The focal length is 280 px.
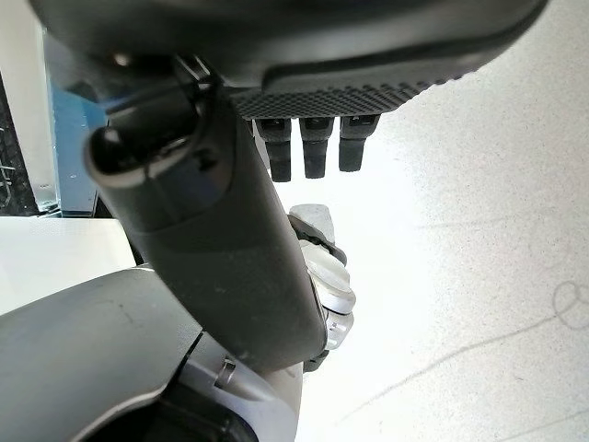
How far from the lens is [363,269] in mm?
647

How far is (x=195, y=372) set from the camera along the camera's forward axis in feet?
0.284

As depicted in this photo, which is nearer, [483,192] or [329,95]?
[329,95]

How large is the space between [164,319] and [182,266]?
0.050m

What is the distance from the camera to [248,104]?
7.8cm

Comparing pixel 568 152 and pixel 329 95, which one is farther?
pixel 568 152

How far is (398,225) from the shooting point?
0.641m

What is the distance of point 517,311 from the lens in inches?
23.33

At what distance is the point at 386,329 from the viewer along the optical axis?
0.634m

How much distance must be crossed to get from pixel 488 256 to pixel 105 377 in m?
0.711

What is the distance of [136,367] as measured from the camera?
81 millimetres

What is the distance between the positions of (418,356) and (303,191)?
1.507 ft

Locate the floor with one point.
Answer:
[478, 276]

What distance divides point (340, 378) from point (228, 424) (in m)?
0.642

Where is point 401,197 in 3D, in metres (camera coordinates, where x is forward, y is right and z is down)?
(0.643, 0.250, -0.077)

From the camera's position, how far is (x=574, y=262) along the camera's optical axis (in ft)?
1.902

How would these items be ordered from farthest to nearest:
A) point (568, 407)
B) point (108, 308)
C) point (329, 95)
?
point (568, 407) → point (108, 308) → point (329, 95)

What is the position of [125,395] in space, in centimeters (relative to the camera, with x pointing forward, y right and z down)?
(7.2, -4.4, 4.3)
